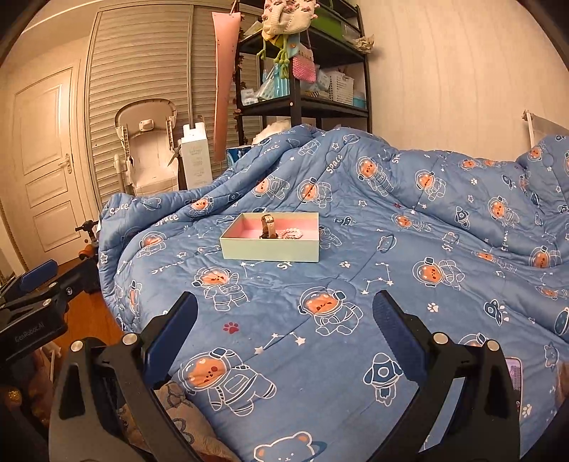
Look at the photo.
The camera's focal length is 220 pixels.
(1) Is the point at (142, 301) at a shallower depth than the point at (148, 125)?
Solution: Yes.
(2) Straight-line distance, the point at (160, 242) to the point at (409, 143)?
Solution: Around 149.1 cm.
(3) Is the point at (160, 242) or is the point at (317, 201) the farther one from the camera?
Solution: Probably the point at (317, 201).
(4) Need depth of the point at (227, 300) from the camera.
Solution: Close to 32.2 cm.
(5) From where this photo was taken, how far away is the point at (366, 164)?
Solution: Roughly 60.7 cm from the viewpoint.
